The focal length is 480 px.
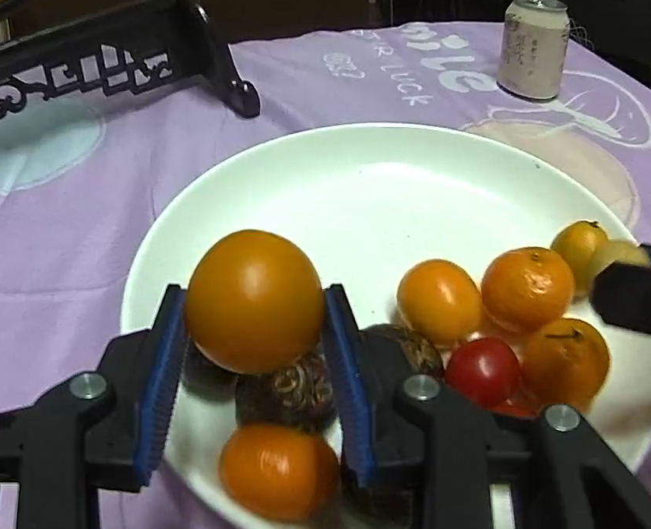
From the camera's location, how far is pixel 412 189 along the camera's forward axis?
0.291 meters

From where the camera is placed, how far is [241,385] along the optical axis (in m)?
0.179

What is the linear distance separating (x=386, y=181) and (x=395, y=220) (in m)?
0.029

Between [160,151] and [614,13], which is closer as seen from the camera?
[160,151]

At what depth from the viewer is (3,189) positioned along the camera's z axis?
12.02 inches

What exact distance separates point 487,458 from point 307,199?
226 millimetres

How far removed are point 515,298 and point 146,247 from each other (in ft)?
0.552

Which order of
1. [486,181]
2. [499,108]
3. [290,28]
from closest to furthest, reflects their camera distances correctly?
[486,181], [499,108], [290,28]

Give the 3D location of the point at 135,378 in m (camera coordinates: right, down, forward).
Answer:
(-0.035, 0.023, 0.085)

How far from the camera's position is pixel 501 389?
17.5 cm

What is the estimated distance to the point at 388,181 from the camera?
294 millimetres

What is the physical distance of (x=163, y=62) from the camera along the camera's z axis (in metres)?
0.379

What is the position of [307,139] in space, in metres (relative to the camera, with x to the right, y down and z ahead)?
(-0.011, -0.077, 0.288)

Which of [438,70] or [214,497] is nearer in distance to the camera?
[214,497]

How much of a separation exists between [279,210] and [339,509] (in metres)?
0.173

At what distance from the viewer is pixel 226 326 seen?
0.108m

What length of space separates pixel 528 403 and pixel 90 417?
0.543 feet

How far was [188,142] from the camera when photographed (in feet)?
1.153

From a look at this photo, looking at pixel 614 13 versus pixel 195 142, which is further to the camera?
pixel 614 13

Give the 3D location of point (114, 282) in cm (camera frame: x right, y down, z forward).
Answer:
(-11.5, 1.3, 24.7)

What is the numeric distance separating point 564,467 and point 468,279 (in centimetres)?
14.4

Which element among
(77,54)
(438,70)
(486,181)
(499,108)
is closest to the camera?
(486,181)

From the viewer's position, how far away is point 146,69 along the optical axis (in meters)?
0.371
